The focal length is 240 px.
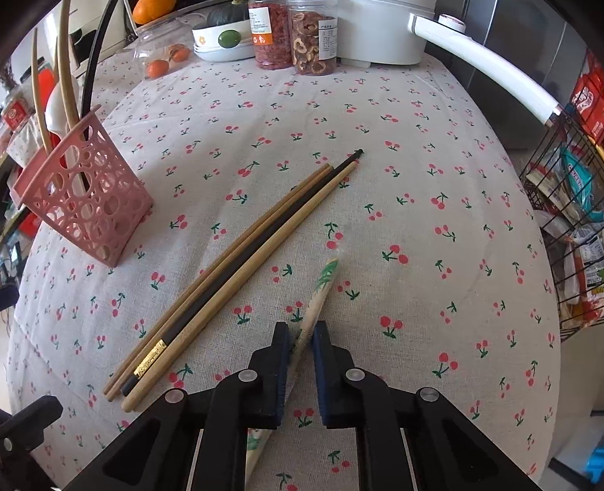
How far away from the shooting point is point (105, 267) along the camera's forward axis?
0.146m

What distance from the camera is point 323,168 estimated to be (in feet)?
0.568

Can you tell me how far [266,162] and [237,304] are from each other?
0.365 feet

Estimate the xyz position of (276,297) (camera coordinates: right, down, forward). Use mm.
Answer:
(-14, 29, 133)

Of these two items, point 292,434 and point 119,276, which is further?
point 119,276

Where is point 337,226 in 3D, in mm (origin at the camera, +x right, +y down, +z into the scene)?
(23, -13, 153)

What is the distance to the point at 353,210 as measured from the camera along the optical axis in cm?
15.9

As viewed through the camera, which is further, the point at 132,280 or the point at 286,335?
the point at 132,280

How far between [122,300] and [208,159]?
0.133 m

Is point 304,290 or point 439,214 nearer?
point 304,290

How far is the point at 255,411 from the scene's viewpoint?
0.198ft

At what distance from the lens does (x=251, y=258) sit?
140mm

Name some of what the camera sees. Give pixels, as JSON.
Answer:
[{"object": "pink holder", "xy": [88, 212]}]

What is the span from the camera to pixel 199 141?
20.2 centimetres

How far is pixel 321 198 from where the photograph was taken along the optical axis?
161 millimetres

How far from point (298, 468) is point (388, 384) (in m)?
0.068

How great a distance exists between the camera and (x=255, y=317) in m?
0.128

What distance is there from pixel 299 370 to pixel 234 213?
0.352ft
